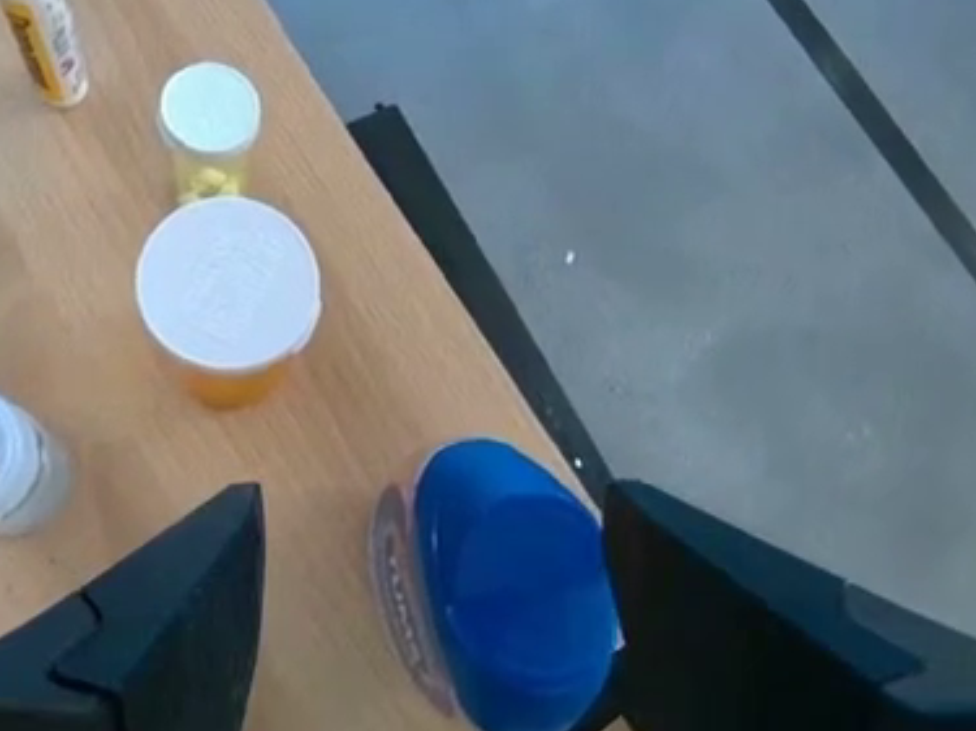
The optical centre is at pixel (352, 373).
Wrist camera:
Question: Quick one: the small white bottle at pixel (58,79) relative to the gripper fingertips, in mm, axes x right, y down, z forward?
Answer: -108, -111, 156

